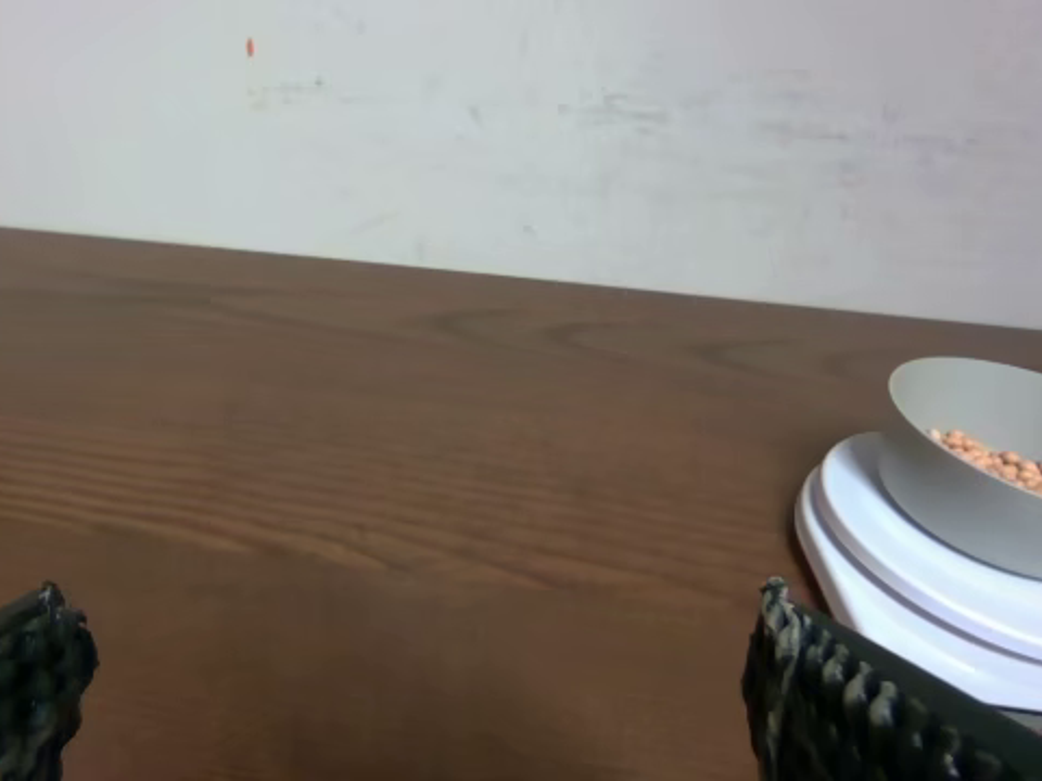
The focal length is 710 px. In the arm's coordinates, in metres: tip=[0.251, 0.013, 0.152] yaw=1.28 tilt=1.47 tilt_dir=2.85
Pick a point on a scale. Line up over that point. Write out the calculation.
Scale: pixel (1006, 632)
Spot straight below the gripper: below the picture
Offset right in the picture ≈ 0.238 m
Offset up in the picture ≈ 0.120 m
Picture right, in the arm's axes = (cos(yaw), sin(yaw)) = (cos(1.28), sin(1.28)) = (0.287, 0.958)
Picture up, in the arm's axes = (-sin(yaw), cos(yaw)) = (-0.958, 0.287)
Move = offset right × picture right + offset up × picture up = 0.238 × (0.287, 0.958) + 0.120 × (-0.958, 0.287) = (-0.047, 0.262) m
Target = tip + move = (0.251, 0.013) + (-0.047, 0.262) = (0.204, 0.275) m
Distance to move = √((-0.047)² + 0.262²) = 0.266 m
Lined up to begin with (within 0.02 m)? 0.266 ≥ 0.02, so no
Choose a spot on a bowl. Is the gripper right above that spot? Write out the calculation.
Bowl: pixel (1030, 413)
Spot straight below the gripper: below the picture
Offset right in the picture ≈ 0.304 m
Offset up in the picture ≈ 0.223 m
Picture right, in the arm's axes = (cos(yaw), sin(yaw)) = (cos(1.28), sin(1.28)) = (0.287, 0.958)
Picture up, in the arm's axes = (-sin(yaw), cos(yaw)) = (-0.958, 0.287)
Move = offset right × picture right + offset up × picture up = 0.304 × (0.287, 0.958) + 0.223 × (-0.958, 0.287) = (-0.126, 0.355) m
Target = tip + move = (0.251, 0.013) + (-0.126, 0.355) = (0.125, 0.368) m
Distance to move = √((-0.126)² + 0.355²) = 0.377 m
Lined up (within 0.02 m)? 0.377 ≥ 0.02, so no
